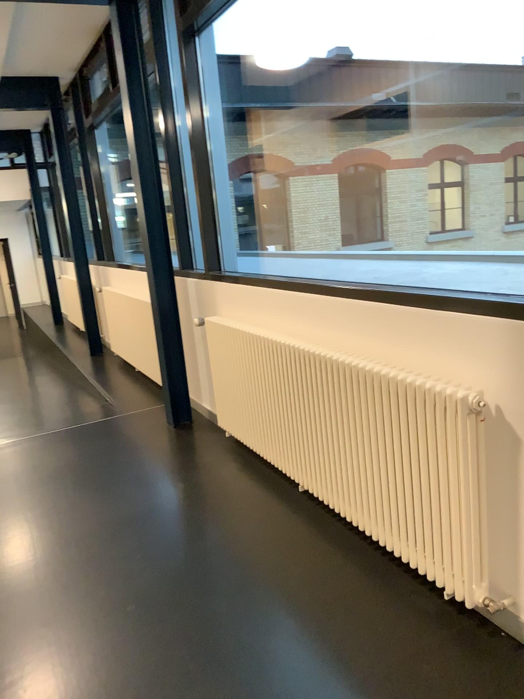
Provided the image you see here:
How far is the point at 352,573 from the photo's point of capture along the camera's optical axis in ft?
7.58

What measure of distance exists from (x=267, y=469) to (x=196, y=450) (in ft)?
1.96

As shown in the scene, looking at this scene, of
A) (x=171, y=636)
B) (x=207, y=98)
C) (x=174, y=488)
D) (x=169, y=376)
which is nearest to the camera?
(x=171, y=636)

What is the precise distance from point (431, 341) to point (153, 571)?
150 centimetres

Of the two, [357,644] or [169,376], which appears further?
[169,376]

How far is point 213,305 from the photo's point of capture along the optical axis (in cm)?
388

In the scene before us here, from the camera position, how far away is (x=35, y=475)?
11.7 feet

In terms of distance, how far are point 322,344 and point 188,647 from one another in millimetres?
1314

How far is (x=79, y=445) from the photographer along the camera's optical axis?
13.2ft

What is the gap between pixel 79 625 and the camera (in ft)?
7.09

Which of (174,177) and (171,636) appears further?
(174,177)

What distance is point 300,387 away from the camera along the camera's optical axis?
8.81 feet

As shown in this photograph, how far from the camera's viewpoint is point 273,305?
120 inches

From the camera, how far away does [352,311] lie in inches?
94.7

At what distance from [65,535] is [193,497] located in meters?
0.66

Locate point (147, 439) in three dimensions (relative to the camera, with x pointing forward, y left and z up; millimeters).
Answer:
(4000, 783, -675)

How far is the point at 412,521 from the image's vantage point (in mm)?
2096

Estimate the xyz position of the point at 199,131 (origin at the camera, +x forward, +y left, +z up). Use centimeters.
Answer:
(376, 40, 137)

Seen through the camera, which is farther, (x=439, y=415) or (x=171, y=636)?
(x=171, y=636)

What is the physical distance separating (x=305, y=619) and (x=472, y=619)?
1.89ft

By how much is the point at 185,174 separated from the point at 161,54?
78 cm

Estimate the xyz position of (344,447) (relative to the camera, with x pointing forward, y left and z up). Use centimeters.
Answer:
(243, -35, -44)

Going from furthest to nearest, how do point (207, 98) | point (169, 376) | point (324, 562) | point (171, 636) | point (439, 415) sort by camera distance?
point (169, 376) → point (207, 98) → point (324, 562) → point (171, 636) → point (439, 415)
